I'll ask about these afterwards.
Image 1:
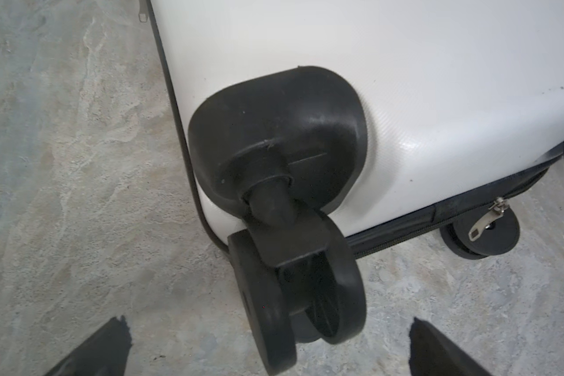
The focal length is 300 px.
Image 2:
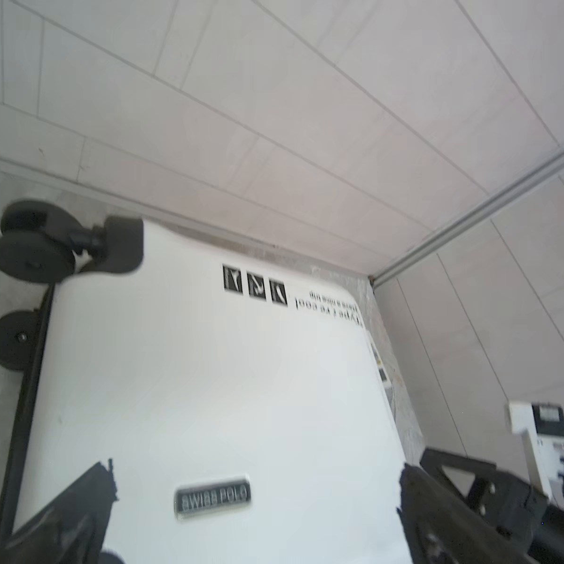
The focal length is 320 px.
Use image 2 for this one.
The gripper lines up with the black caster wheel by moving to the left.
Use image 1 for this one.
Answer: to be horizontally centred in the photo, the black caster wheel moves left.
